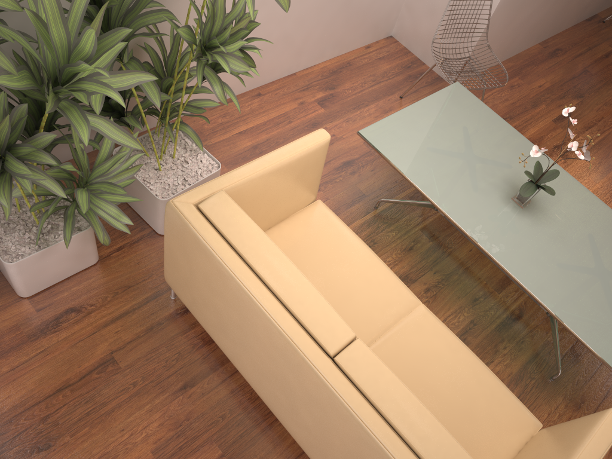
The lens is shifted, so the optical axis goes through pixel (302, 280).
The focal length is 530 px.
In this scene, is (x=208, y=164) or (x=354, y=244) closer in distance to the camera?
(x=354, y=244)

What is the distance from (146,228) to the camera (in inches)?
115

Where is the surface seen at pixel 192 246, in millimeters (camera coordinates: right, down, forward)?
(-434, -136, 2094)

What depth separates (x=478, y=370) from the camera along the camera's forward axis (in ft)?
7.89

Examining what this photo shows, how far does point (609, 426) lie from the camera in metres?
1.96

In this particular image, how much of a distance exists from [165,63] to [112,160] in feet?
2.60

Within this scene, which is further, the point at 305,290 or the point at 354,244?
the point at 354,244

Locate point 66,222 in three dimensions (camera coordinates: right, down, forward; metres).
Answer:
(-1.02, -0.25, 2.27)

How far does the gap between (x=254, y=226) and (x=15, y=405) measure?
1.33 meters

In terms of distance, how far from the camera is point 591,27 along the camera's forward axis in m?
5.34

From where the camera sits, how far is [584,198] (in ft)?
9.85

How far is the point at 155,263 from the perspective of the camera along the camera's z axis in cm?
282

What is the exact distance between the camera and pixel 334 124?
3.72m

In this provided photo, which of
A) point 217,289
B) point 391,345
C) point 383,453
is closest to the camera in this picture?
point 383,453

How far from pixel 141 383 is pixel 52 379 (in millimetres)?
392

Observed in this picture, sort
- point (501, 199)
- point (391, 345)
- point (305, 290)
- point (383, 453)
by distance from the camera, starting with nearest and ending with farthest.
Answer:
point (383, 453)
point (305, 290)
point (391, 345)
point (501, 199)

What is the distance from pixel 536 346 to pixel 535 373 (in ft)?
0.58

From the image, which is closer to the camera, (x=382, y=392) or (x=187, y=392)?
(x=382, y=392)

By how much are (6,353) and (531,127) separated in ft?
13.0

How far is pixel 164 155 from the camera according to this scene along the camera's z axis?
285 centimetres

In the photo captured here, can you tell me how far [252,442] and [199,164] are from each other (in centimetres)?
149

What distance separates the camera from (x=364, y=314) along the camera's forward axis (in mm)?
2445

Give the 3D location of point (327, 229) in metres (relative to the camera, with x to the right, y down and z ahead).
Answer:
(0.13, -0.26, 2.65)
